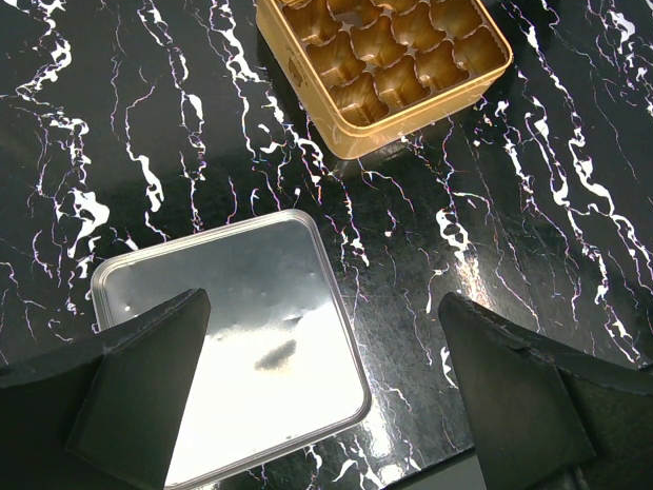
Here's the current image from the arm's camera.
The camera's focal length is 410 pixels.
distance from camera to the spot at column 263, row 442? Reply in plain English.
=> Roughly 0.318 m.
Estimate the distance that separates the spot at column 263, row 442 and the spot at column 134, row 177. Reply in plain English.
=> Around 0.243 m, point to point.
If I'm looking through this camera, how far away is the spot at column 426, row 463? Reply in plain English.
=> Maybe 0.333 m.
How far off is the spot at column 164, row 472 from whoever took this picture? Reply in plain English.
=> 0.112 m, roughly.
